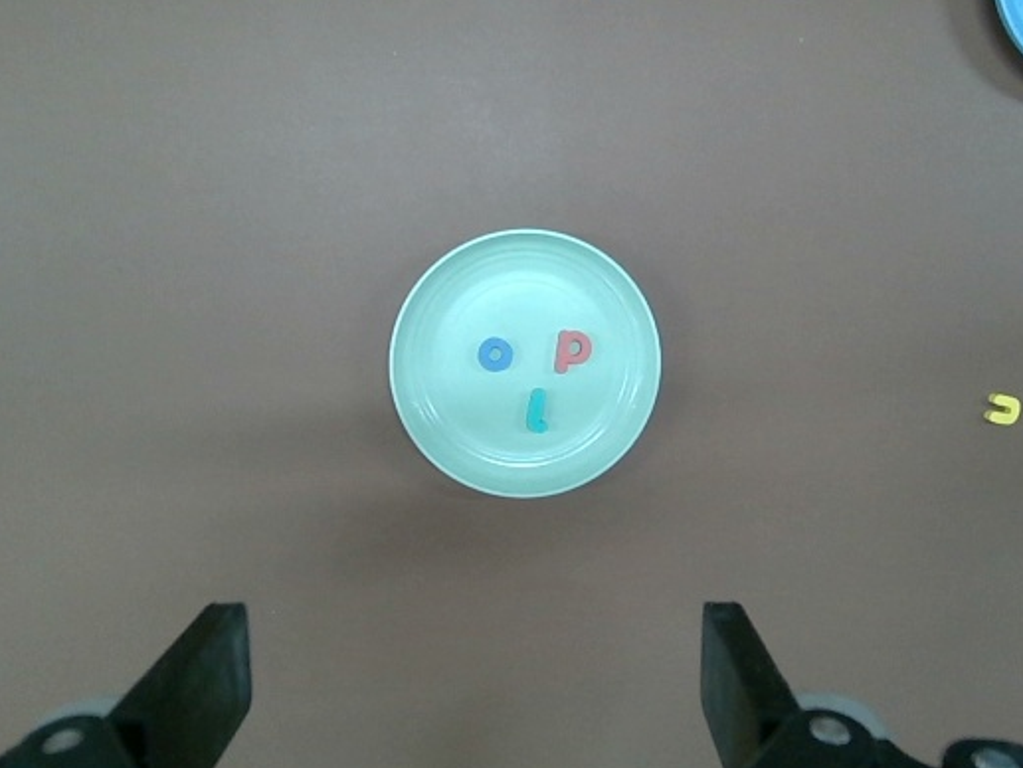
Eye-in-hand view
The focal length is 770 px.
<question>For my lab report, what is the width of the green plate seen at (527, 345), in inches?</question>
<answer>7.7 inches</answer>
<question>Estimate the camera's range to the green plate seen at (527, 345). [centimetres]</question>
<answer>57.8 centimetres</answer>
